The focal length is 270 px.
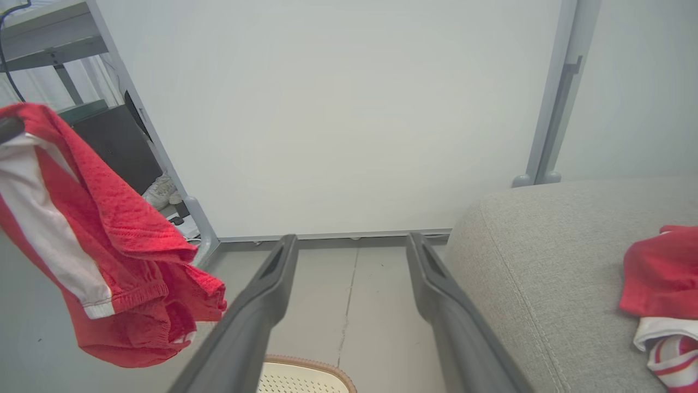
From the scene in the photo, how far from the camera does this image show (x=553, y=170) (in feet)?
2.192

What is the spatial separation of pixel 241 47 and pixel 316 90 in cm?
18.1

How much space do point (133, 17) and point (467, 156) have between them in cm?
82.2

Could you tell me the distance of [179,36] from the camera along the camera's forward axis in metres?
0.570

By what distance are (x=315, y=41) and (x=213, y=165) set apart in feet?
1.398

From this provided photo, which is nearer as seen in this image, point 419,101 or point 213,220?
point 419,101

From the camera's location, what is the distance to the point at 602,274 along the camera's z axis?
9.95 inches

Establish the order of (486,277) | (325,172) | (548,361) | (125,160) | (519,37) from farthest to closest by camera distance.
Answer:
(125,160) > (325,172) > (519,37) > (486,277) > (548,361)

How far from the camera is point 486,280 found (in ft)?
1.090

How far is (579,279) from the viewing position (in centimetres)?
25.8

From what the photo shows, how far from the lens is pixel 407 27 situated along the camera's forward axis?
0.529m

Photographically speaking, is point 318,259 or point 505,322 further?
point 318,259

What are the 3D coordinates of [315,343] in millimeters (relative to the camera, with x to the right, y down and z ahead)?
(-80, 292, 628)

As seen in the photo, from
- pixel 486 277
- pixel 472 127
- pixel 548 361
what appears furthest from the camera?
pixel 472 127

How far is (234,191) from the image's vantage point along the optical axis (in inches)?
31.12

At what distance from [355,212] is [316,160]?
0.191 metres

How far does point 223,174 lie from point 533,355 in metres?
0.782

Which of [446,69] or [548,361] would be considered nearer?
[548,361]

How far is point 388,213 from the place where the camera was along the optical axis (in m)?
0.785

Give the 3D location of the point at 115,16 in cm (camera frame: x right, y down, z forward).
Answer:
(-51.3, -44.6, 55.5)

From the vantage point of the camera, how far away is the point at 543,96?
0.576 meters

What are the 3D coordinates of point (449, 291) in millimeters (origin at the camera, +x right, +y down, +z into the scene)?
(29, 21, 77)

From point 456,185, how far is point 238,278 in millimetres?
710
